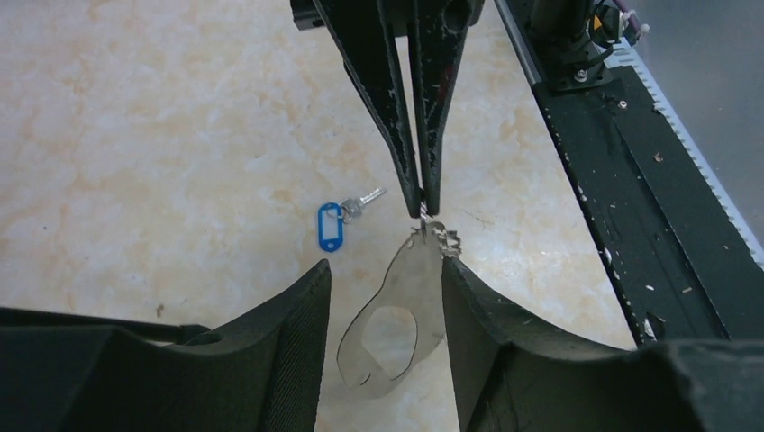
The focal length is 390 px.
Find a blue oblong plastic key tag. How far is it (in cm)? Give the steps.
Pixel: (330, 211)
Edges: (330, 202), (330, 251)
Apparent size = 251 − 202 = 49 px
Actual size ≈ 4.7 cm
Distance from the camera = focal length × actual size ÷ apparent size = 390 × 4.7 ÷ 49 = 37.4 cm
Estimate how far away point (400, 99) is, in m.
0.128
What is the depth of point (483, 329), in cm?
8.3
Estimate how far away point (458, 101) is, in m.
0.429
